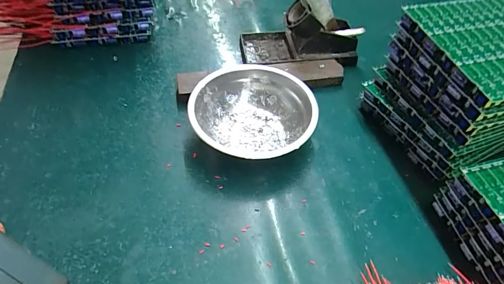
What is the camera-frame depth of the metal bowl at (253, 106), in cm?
35.2
